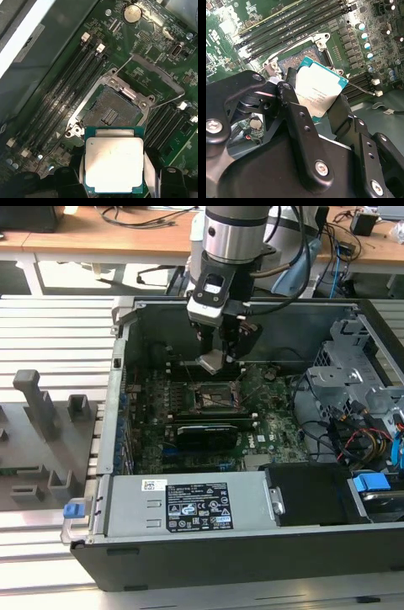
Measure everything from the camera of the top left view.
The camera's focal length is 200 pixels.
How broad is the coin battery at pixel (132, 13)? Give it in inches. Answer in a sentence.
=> A grasp on the coin battery at pixel (132, 13) requires a jaw opening of about 0.8 in.
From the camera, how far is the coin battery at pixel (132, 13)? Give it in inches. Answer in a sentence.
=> From the lens, the coin battery at pixel (132, 13) is about 9.3 in away.
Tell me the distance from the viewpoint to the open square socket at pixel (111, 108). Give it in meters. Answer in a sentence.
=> The open square socket at pixel (111, 108) lies at roughly 0.246 m from the camera.
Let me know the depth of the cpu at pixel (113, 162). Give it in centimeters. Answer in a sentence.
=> From the viewpoint of this photo, the cpu at pixel (113, 162) is 14.4 cm away.
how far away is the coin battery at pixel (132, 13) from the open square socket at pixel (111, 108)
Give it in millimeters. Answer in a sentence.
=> The distance of the open square socket at pixel (111, 108) from the coin battery at pixel (132, 13) is about 115 mm.
